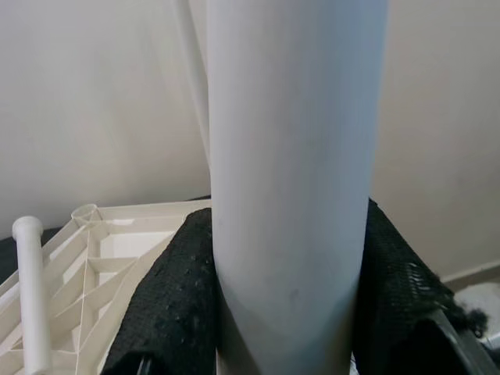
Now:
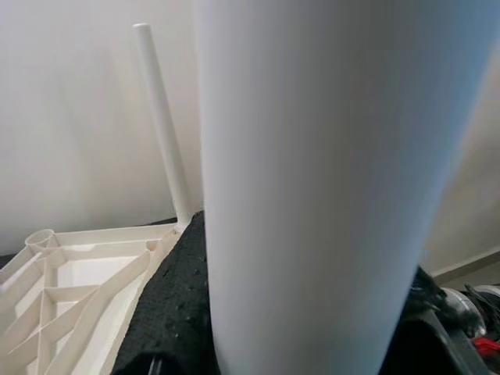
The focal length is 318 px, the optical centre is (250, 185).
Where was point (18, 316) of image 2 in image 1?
[64, 283]
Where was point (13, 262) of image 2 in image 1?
[60, 234]
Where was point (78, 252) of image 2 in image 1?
[119, 226]
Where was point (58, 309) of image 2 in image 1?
[100, 279]
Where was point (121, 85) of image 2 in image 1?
[157, 57]
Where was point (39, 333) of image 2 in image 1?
[82, 300]
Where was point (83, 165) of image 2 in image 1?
[122, 140]
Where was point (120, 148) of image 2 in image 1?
[158, 123]
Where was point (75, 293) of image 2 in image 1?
[115, 264]
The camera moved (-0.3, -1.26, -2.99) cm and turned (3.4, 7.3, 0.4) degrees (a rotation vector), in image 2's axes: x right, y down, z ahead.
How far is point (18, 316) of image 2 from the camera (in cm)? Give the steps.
Match in image 1: (64, 283)
Lens distortion: small
Without the rotation = (64, 283) rotated by (-3.4, -7.3, -0.4) degrees = (1, 316)
Shift in x = 1 - 18 = -17 px
Pixels from centre = 1 - 250 = -249 px
Depth = (focal length * move right - pixels from centre * move ahead) / shift = (318 * (-0.3) - (-249) * (-2.99)) / (-17) = (-95.4 - 744.51) / (-17) = -839.91 / (-17) = 49.4 cm
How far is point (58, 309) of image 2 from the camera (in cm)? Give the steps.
Match in image 1: (100, 279)
Lens distortion: small
Without the rotation = (100, 279) rotated by (-3.4, -7.3, -0.4) degrees = (44, 309)
Shift in x = 44 - 58 = -14 px
Pixels from centre = 44 - 250 = -206 px
Depth = (focal length * move right - pixels from centre * move ahead) / shift = (318 * (-0.3) - (-206) * (-2.99)) / (-14) = (-95.4 - 615.94) / (-14) = -711.34 / (-14) = 50.8 cm
